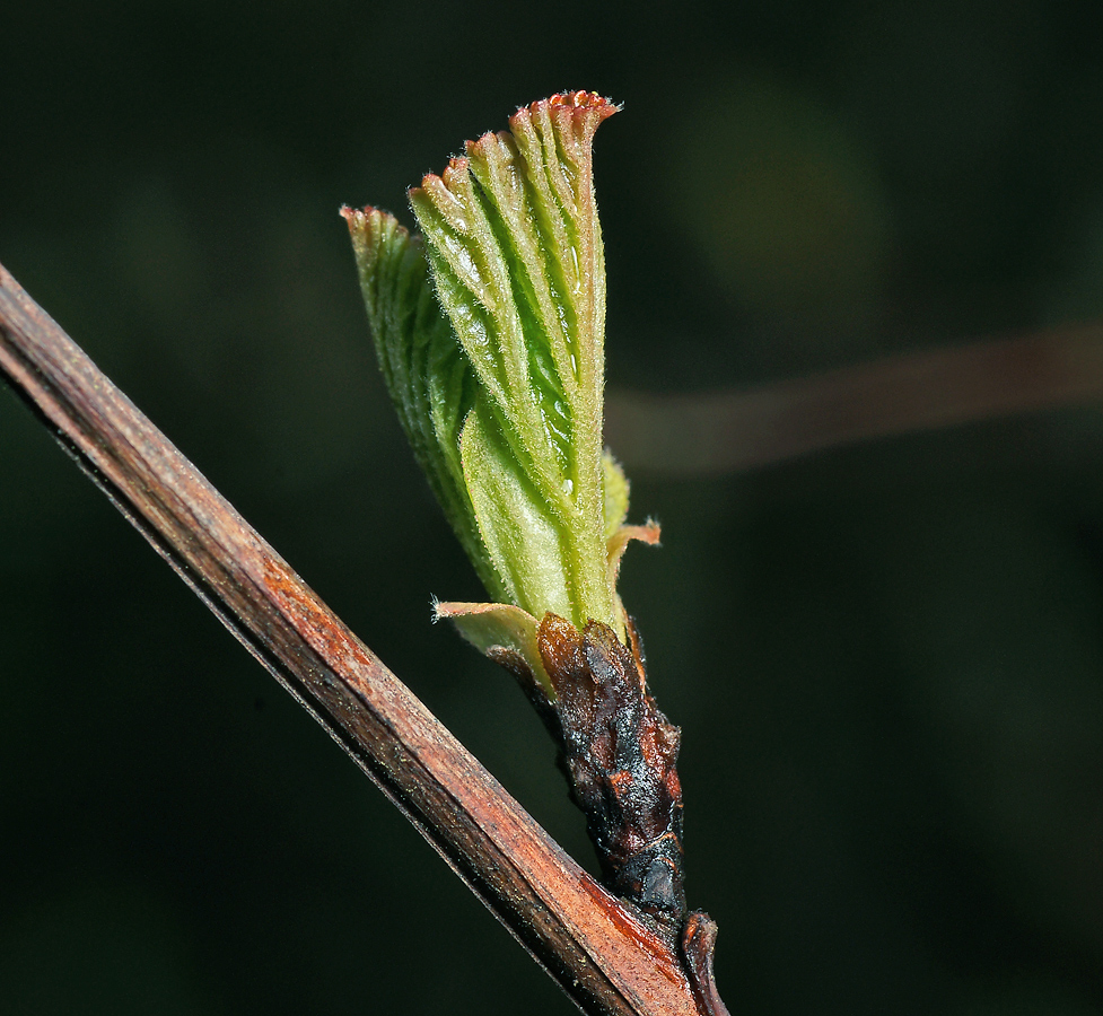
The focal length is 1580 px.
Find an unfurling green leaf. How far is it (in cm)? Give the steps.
Location: (507, 358)
Endpoints: (484, 137), (521, 651)
Span in pixels = sqrt((521 - 484)^2 + (651 - 137)^2) = 515 px
True span: about 1.4 cm
Depth = focal length * true span / span in pixels = 1580 * 1.4 / 515 = 4.3 cm
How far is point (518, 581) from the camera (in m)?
0.044
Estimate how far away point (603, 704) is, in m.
0.042
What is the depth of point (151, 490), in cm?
3.9
